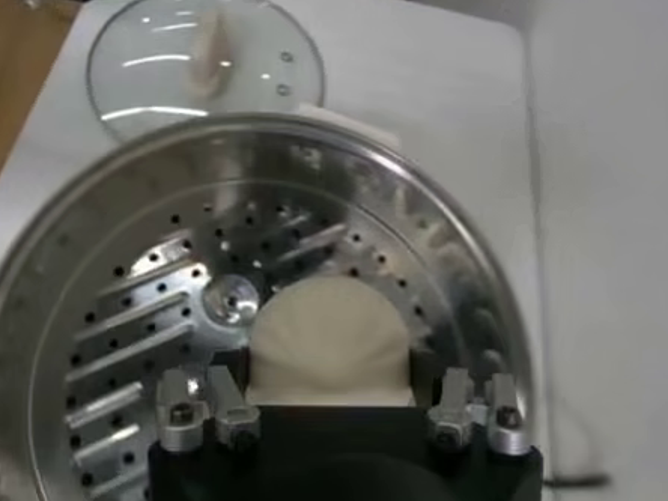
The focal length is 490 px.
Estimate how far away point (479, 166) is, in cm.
60.2
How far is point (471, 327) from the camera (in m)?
0.318
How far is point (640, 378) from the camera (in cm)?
39.2
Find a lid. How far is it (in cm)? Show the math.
Position in the image: (200, 53)
Opposite edges: (87, 74), (307, 36)
Size in pixels = sqrt((307 - 87)**2 + (74 - 36)**2) = 223 px
True size ~ 27.5 cm
Distance from the camera = focal length * true size / size in pixels = 490 * 27.5 / 223 = 60.4 cm
